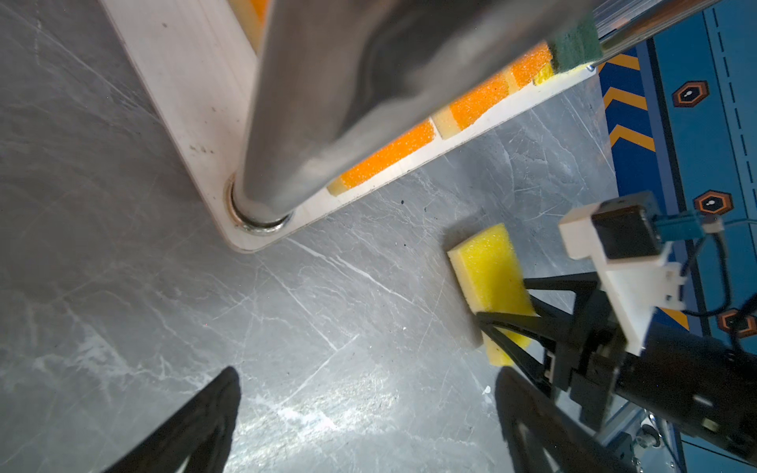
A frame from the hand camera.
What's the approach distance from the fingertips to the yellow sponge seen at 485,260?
It's 162 mm.
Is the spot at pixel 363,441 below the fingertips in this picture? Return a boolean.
True.
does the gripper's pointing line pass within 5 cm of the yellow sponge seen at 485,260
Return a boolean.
False
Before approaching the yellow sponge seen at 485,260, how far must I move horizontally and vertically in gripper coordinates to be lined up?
The gripper should go 115 mm to the right and 55 mm down.
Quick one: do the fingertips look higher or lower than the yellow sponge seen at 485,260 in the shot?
In the shot, the fingertips appear lower than the yellow sponge seen at 485,260.
